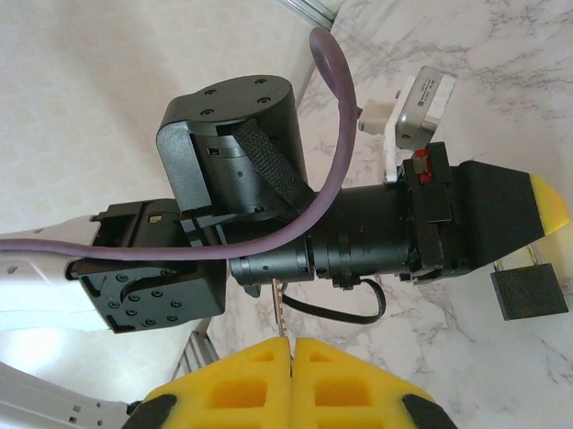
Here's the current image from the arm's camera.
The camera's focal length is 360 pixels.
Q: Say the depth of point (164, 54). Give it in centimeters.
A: 67.2 cm
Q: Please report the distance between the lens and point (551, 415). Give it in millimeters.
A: 188 mm
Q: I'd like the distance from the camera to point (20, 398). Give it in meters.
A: 0.329 m
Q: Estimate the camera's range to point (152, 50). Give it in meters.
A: 0.663 m
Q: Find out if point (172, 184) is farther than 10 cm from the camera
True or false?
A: true
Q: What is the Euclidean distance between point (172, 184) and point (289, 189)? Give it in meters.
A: 0.058 m
